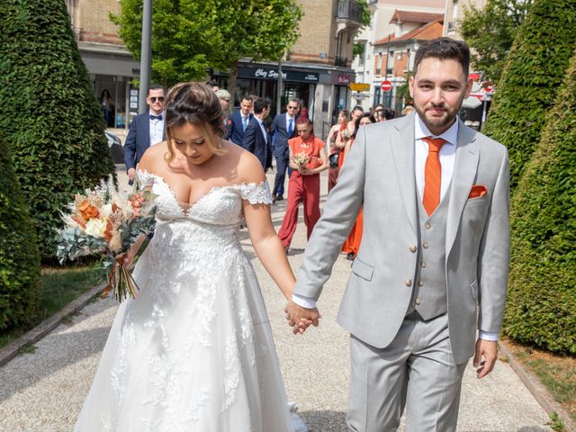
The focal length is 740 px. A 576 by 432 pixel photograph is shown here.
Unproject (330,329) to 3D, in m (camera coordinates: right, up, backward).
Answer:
(0.40, -1.07, -6.99)

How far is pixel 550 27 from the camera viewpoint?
313 inches

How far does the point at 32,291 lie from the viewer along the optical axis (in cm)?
620

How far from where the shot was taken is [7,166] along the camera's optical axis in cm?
641

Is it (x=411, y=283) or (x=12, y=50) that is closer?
(x=411, y=283)

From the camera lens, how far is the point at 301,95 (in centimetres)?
4853

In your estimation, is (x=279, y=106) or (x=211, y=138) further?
(x=279, y=106)

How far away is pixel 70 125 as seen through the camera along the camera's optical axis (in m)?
8.52

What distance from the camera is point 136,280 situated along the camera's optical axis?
3842 mm

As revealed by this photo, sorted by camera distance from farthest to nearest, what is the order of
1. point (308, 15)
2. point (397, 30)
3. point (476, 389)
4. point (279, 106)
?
1. point (397, 30)
2. point (308, 15)
3. point (279, 106)
4. point (476, 389)

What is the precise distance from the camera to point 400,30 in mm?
76375

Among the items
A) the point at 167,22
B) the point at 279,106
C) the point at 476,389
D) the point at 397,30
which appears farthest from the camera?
the point at 397,30

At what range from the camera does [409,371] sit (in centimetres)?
335

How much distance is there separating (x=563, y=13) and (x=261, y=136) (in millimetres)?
5826

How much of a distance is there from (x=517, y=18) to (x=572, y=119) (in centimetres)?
2539

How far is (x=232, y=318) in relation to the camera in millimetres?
3785

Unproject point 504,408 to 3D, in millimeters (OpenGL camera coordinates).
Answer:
(1547, -1373, -5301)

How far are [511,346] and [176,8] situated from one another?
25.4 m

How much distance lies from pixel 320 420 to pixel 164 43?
2526 centimetres

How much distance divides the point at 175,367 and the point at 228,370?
262mm

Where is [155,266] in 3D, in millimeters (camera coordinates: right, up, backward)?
(-685, -262, -3826)

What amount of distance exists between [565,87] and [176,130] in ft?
14.4
